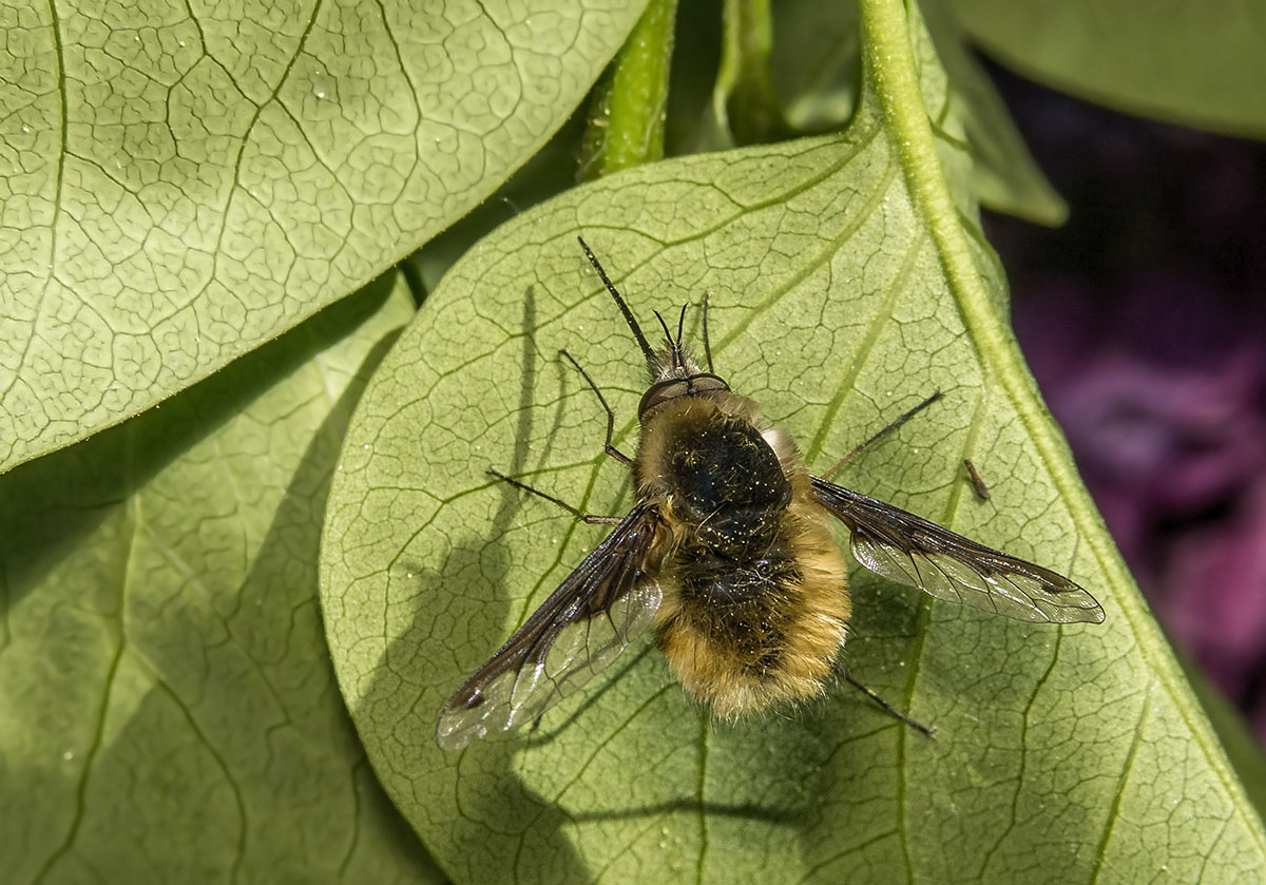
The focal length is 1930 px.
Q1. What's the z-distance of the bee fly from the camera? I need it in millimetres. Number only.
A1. 60

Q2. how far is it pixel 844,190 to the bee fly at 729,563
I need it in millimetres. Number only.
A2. 12

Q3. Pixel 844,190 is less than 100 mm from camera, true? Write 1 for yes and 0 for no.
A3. 1

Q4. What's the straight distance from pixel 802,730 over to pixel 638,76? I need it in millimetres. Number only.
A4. 22

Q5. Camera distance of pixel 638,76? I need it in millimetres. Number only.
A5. 64

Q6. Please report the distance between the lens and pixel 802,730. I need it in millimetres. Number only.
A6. 61

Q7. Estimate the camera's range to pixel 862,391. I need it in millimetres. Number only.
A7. 60

